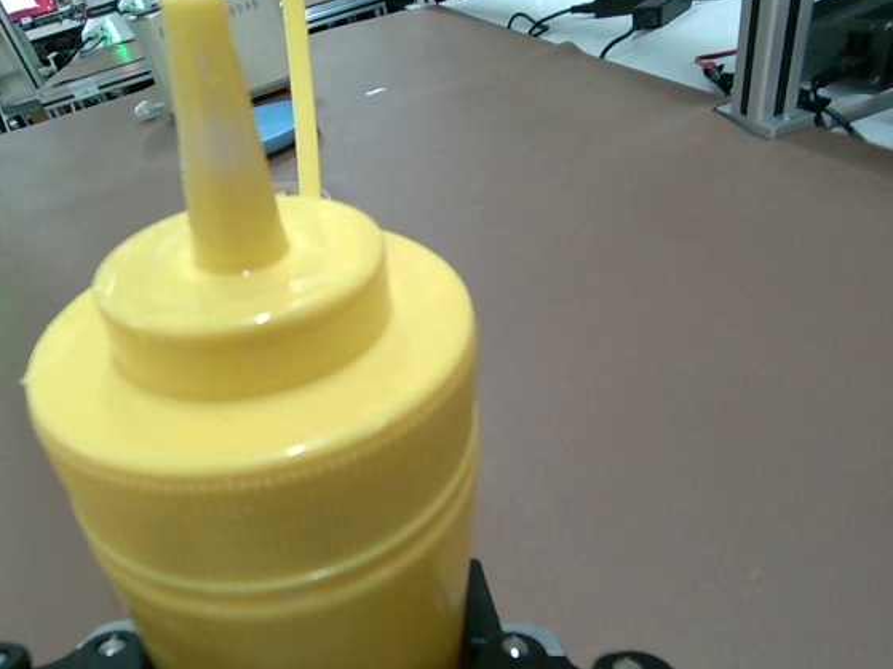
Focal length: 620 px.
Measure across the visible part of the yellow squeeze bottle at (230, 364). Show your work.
Actual span ≈ 5.6 cm
Opposite edges: (29, 364), (473, 364)
Span in pixels = 473 - 29 = 444 px
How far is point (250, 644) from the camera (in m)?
0.080
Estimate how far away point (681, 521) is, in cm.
27.0
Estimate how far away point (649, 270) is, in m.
0.425
